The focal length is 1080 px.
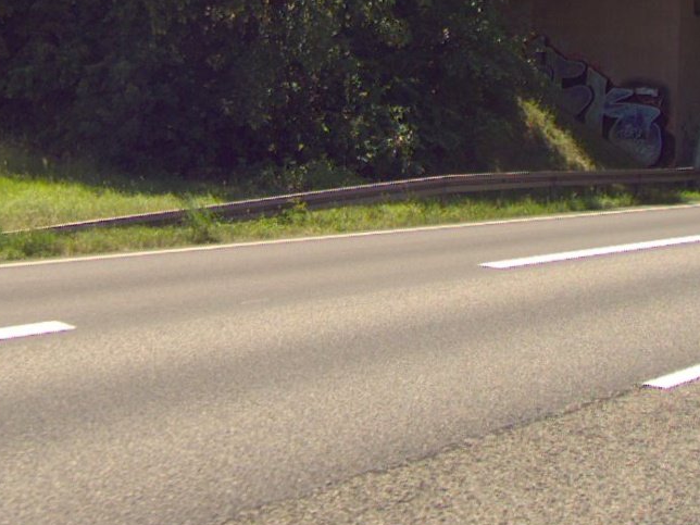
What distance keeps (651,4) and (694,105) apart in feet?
9.82

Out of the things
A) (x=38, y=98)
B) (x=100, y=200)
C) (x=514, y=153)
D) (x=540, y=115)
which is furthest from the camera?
(x=540, y=115)

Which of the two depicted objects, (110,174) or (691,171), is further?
(691,171)

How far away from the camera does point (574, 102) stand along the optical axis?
34.1 m

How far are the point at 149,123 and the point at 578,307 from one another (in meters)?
16.3

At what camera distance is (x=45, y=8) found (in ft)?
81.4

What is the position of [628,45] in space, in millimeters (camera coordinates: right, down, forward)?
(7943, -6133, 32643)

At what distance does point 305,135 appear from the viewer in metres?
25.6

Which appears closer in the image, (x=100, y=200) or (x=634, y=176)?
(x=100, y=200)

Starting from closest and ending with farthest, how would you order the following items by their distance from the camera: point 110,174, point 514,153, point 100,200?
point 100,200
point 110,174
point 514,153

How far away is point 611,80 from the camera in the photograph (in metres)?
33.2

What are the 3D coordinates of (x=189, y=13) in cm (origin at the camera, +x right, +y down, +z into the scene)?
(-354, -531, 2346)

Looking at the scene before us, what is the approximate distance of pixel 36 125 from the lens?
84.8ft

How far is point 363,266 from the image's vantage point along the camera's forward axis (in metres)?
11.9

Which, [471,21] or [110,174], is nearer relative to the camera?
[110,174]

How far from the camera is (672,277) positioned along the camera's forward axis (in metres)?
11.8

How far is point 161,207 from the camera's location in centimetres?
1792

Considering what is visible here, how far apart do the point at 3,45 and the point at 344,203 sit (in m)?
12.6

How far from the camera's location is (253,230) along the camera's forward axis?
15.5 meters

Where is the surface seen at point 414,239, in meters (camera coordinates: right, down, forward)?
(0.82, -0.31, 14.87)

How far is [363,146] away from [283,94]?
2.50 metres

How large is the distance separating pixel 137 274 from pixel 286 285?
5.21 ft

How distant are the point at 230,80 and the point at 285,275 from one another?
14.8 metres
